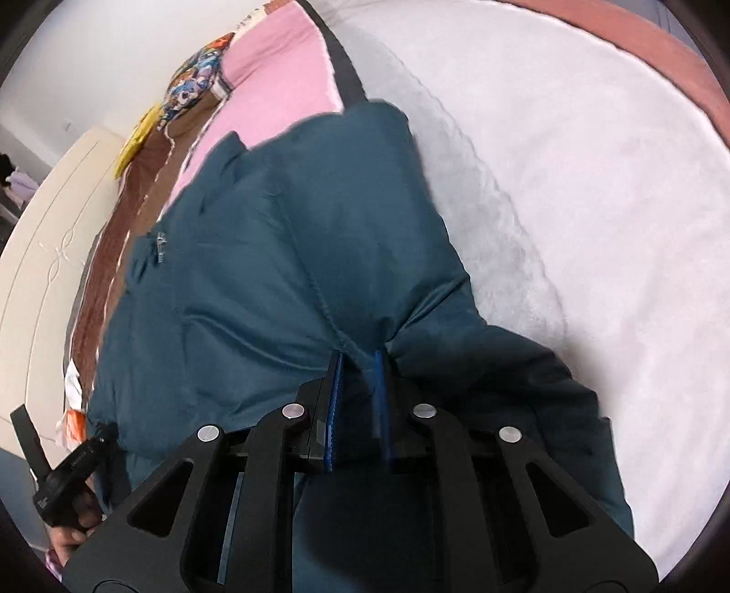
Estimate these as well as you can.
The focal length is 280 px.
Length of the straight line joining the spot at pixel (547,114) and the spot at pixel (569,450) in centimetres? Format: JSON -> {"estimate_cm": 18.9}
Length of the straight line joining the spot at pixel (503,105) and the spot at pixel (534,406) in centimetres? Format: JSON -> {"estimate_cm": 18.6}
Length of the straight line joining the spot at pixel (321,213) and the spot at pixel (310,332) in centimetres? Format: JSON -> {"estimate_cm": 5.5}
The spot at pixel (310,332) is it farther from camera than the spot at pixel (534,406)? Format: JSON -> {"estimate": true}
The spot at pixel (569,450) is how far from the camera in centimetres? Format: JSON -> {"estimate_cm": 6.4}
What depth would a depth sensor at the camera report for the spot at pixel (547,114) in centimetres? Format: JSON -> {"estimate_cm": 12.4}
